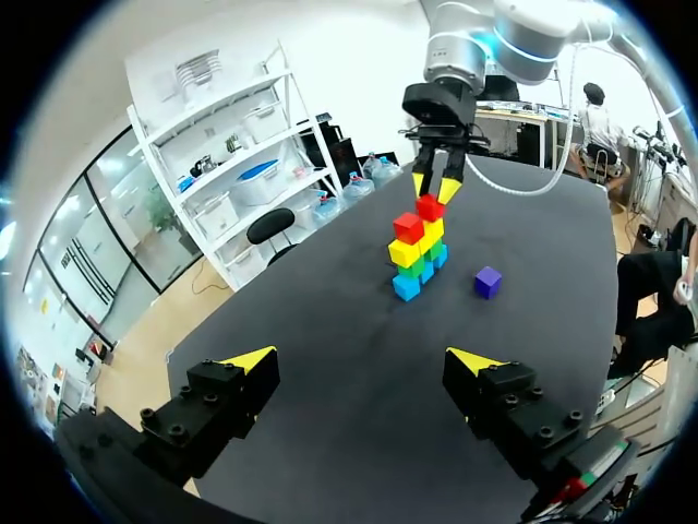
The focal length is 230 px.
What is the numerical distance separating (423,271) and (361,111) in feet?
8.310

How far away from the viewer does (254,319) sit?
1.375 ft

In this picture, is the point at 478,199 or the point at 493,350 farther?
the point at 478,199

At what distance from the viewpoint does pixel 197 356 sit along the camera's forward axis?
1.245 ft

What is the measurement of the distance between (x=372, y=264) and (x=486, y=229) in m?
0.248

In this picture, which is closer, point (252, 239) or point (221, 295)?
point (252, 239)

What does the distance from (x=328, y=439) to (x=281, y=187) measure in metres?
1.596

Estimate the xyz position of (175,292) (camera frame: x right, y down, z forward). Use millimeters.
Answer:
(-2417, 327, 2285)

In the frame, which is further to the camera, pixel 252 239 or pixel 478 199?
pixel 252 239

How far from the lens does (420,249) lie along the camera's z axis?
318 millimetres

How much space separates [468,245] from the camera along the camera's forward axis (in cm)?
40.0

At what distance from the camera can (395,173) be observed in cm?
183.7

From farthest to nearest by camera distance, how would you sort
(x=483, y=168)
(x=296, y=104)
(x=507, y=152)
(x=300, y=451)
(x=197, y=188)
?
(x=507, y=152) > (x=296, y=104) > (x=197, y=188) > (x=483, y=168) > (x=300, y=451)

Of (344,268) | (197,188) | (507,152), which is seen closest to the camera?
(344,268)

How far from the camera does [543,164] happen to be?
1.623 meters

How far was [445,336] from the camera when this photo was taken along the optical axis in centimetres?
28.7

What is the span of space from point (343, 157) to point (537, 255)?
73.41 inches

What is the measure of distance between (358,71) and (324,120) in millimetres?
910

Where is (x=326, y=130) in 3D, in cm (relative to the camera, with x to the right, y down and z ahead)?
(-30.2, -125.1, 182.8)

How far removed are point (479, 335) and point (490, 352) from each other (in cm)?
2.9

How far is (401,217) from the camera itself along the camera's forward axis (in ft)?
1.011

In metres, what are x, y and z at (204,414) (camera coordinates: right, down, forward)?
(-0.048, 0.045, 0.048)

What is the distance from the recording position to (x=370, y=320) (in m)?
0.346
